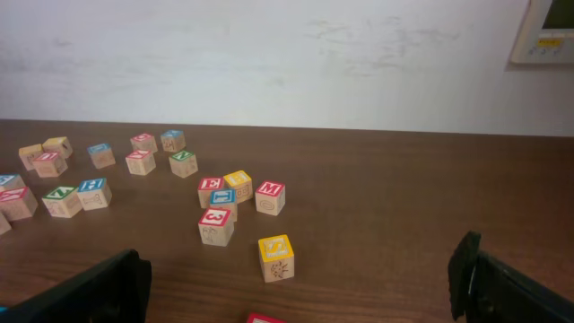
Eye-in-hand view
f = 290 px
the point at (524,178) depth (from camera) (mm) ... 448
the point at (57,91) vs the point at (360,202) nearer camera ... point at (360,202)
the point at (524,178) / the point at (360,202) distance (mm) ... 273
